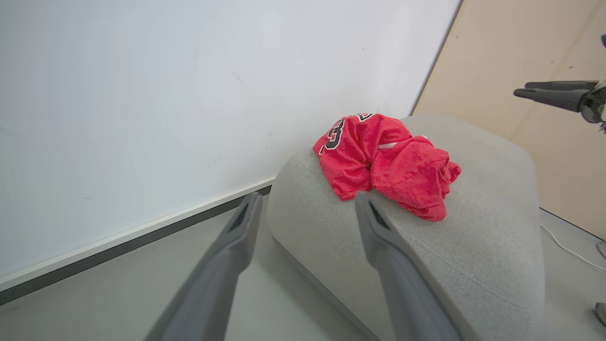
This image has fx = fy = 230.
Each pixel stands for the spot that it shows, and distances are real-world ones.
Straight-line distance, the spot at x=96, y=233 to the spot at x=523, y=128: 184 cm.
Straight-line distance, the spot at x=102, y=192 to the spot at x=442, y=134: 94 cm.
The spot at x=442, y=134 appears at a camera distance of 74 cm.
